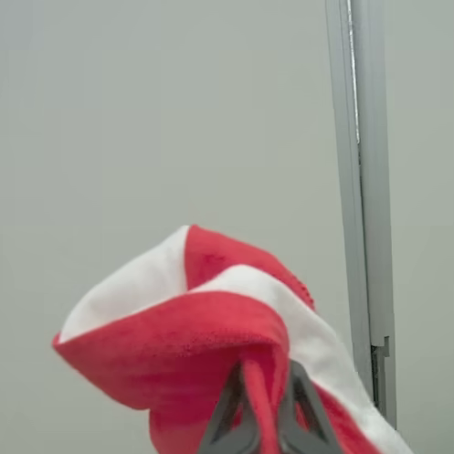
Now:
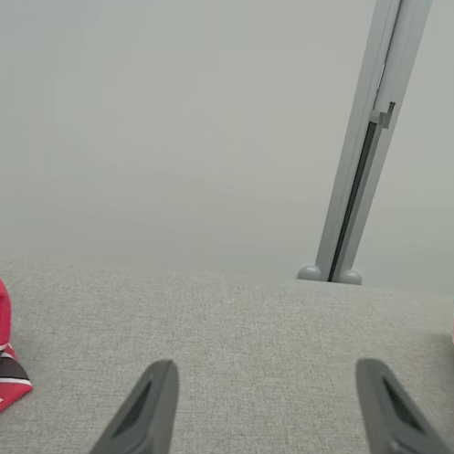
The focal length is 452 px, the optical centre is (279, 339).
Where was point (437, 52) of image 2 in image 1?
[405, 289]
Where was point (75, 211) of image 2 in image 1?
out of view
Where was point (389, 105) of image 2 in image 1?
[381, 339]
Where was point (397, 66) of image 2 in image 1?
[376, 310]
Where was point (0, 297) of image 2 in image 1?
out of view
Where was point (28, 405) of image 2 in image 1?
out of view
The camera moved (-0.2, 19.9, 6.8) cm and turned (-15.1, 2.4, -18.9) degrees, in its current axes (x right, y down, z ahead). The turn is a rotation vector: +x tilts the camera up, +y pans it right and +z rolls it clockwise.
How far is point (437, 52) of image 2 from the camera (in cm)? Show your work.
In image 1: (405, 289)
Lens distortion: too large to triangulate
Depth ≈ 60.9 cm
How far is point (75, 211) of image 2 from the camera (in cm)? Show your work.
In image 1: out of view, so can't triangulate
Depth ≈ 67.1 cm
